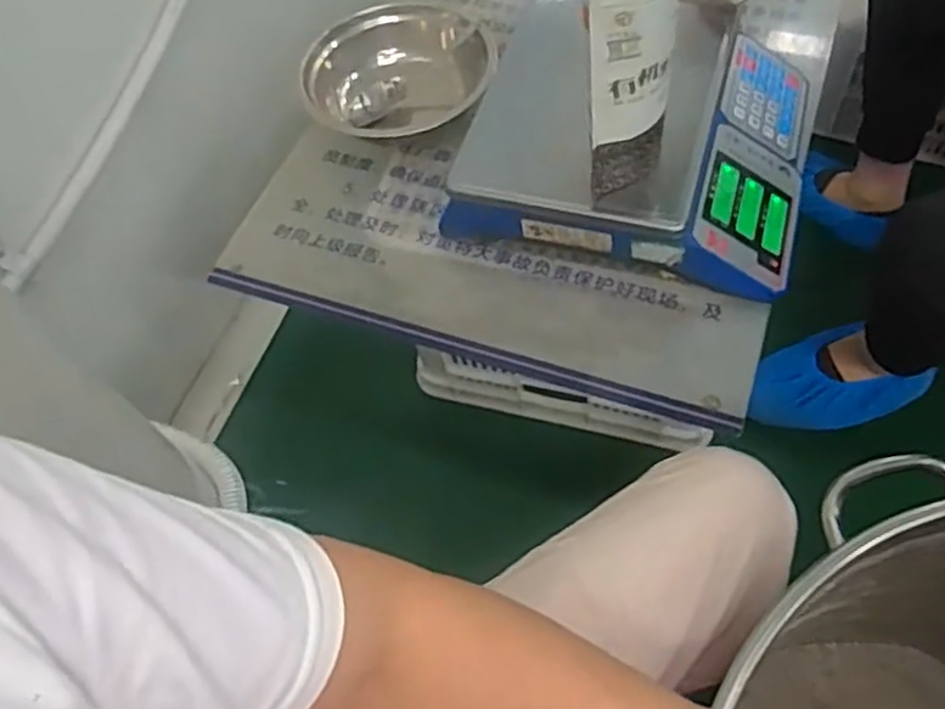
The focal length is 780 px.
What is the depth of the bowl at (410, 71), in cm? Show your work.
Endpoints: (300, 71), (493, 71)
Physical span ≈ 21.9 cm
Span in pixels = 493 - 300 = 193 px
Distance from the camera = focal length * physical span / span in pixels = 780 * 21.9 / 193 = 88.5 cm
